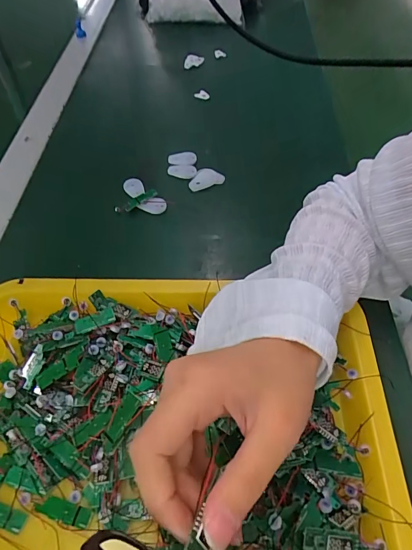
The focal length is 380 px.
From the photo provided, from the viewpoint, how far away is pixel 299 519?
22.7 cm

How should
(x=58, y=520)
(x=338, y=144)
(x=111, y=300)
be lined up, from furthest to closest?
(x=338, y=144)
(x=111, y=300)
(x=58, y=520)

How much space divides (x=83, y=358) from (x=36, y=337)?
0.058 m

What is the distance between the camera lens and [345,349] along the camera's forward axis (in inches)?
11.71

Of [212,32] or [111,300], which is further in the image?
[212,32]

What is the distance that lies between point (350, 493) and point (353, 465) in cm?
1.7

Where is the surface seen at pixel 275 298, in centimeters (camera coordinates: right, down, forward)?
(4.4, 1.5, 24.2)

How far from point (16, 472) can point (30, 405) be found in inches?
1.79

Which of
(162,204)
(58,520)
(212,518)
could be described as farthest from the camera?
(162,204)

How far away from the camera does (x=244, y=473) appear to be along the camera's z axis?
6.20 inches

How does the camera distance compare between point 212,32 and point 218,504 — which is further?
point 212,32

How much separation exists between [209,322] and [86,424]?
4.62 inches

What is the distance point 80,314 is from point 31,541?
16.4 centimetres

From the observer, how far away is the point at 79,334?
315mm

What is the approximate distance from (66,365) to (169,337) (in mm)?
85

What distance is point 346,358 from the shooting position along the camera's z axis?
29.5cm

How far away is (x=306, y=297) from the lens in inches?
9.24

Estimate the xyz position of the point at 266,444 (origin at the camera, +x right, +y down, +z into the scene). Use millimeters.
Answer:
(26, 73, 164)

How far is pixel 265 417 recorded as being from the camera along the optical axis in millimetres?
169

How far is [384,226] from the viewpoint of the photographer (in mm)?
282

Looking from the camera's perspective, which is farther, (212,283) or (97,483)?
(212,283)

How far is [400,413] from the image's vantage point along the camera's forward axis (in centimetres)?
28.1

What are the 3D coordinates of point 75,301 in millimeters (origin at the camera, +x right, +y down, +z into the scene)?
(-117, 24, 341)
